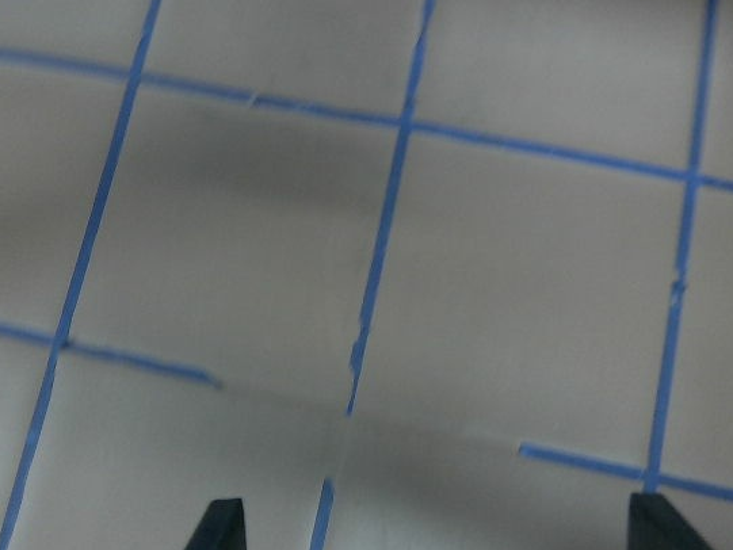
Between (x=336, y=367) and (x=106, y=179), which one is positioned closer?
(x=336, y=367)

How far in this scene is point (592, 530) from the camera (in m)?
0.468

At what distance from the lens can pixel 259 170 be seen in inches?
20.99

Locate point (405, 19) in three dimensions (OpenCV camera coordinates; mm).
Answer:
(34, -222, 549)

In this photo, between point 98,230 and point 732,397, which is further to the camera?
point 98,230

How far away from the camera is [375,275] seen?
512 millimetres

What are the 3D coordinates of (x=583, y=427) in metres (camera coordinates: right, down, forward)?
(0.168, 0.118, 0.482)

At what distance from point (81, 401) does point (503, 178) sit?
1.270 feet

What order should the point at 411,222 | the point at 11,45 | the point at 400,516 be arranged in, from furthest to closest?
the point at 11,45, the point at 411,222, the point at 400,516

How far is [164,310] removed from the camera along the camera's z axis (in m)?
0.517

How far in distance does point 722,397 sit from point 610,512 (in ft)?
0.412

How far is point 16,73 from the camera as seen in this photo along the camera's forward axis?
1.844ft

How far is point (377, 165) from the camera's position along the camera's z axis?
0.528 meters

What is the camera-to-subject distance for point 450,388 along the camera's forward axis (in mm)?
493

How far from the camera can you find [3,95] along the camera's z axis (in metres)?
0.559

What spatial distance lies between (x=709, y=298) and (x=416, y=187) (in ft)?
0.822

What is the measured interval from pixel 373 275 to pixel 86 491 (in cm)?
28.2

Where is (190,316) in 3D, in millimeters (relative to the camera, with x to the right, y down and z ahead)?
(-143, 34, 515)

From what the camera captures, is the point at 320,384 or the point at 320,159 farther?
the point at 320,159

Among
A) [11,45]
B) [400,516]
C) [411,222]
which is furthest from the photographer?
[11,45]

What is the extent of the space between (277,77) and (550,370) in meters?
0.336

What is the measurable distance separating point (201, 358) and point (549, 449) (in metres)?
0.284

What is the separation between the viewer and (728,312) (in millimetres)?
490
